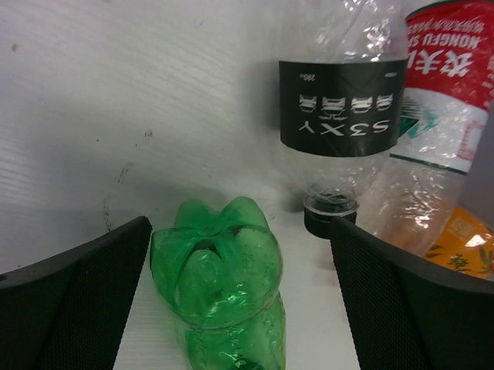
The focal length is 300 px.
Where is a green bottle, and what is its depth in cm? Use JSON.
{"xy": [217, 264], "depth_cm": 12.2}
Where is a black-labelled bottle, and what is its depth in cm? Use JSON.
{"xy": [343, 49], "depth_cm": 12.7}
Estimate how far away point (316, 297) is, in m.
0.24
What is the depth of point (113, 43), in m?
0.13
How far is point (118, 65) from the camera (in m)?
0.14
